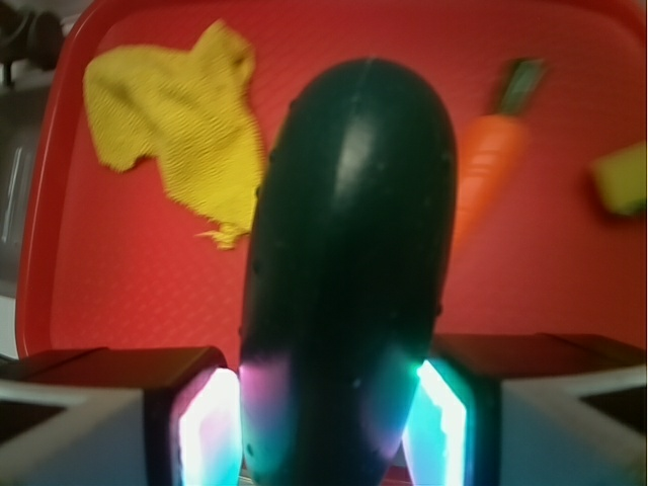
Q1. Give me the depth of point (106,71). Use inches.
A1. I'd say 9.4in.

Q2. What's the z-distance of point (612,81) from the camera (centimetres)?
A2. The camera is 19.5cm from point (612,81).

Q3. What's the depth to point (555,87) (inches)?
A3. Depth: 7.9in.

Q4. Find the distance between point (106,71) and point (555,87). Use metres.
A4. About 0.315m.

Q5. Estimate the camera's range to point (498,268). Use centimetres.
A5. It's about 20.2cm away.

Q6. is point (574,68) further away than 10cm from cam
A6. Yes

